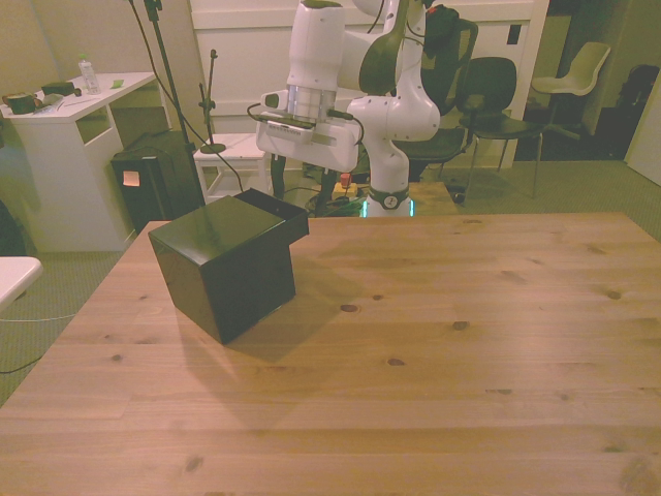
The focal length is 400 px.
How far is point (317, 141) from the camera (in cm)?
69.2
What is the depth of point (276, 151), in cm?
73.7
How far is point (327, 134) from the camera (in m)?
0.676
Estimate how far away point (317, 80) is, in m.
0.641
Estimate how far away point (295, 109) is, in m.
0.662
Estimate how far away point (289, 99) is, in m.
0.665
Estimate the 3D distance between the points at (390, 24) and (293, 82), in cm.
22.1
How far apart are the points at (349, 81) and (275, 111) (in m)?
0.142
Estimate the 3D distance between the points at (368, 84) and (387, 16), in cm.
14.5
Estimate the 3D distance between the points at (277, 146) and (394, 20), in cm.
30.7
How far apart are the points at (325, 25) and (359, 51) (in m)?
0.090
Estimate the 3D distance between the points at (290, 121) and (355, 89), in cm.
13.5
